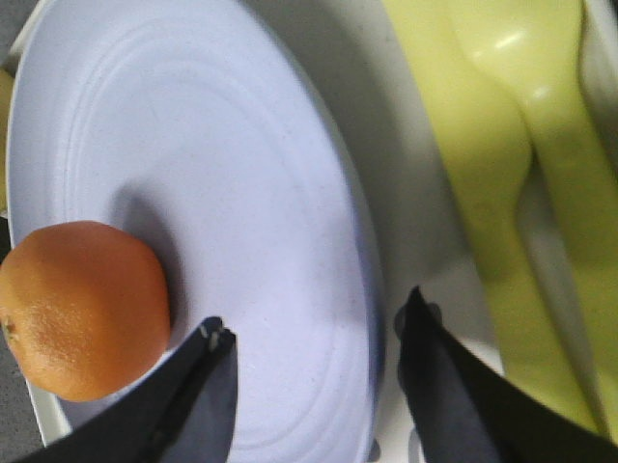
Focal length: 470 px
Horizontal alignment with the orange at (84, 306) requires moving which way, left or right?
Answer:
The answer is left.
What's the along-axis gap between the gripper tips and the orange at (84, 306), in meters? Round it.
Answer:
The orange at (84, 306): 0.05 meters.
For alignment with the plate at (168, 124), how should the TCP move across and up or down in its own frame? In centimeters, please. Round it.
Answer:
You'd move 6 centimeters left and 4 centimeters up.
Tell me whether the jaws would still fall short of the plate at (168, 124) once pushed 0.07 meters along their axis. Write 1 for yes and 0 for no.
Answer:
1
